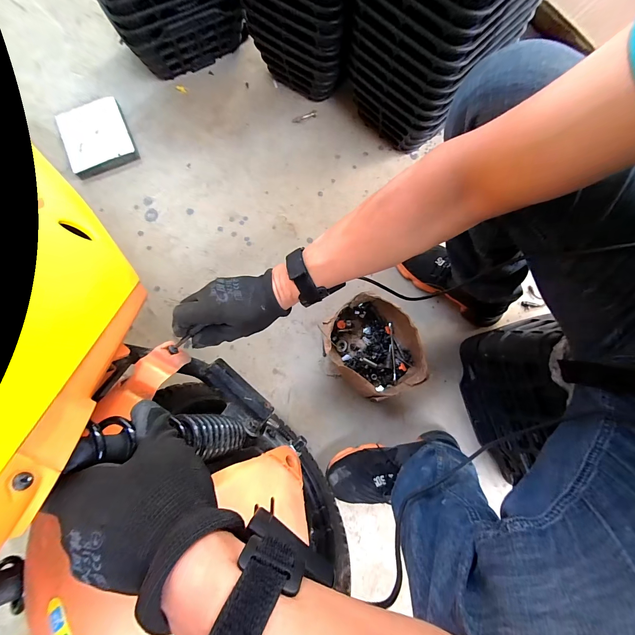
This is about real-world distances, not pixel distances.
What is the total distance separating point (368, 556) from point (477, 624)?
1.561ft

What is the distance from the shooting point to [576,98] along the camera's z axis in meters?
0.184

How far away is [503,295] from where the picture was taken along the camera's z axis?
52.4 centimetres

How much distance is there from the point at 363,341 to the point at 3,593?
579 millimetres

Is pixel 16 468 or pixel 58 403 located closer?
pixel 16 468

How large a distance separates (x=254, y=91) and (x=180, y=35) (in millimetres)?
195

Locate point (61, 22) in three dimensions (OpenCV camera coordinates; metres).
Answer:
(-0.744, -0.858, 0.835)

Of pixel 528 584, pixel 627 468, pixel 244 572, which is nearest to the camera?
pixel 244 572

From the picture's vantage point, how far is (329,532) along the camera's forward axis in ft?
1.478

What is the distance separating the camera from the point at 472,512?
295mm

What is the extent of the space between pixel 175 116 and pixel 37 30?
51.6 cm

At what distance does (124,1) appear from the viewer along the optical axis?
2.002 feet

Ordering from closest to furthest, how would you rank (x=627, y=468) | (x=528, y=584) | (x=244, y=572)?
1. (x=244, y=572)
2. (x=528, y=584)
3. (x=627, y=468)

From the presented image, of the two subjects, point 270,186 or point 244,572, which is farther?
point 270,186

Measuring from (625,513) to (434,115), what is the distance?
686 millimetres

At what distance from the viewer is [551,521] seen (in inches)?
8.72

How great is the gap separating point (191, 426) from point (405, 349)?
478 millimetres

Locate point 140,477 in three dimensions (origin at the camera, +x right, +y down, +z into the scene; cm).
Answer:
(-11.2, 10.1, 18.1)

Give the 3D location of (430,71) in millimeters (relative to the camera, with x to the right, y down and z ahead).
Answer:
(209, -455, 530)

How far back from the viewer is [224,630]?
0.422 feet

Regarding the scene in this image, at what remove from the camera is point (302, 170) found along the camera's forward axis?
2.429 ft

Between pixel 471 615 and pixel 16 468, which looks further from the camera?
pixel 471 615

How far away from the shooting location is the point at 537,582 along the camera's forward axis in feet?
0.592
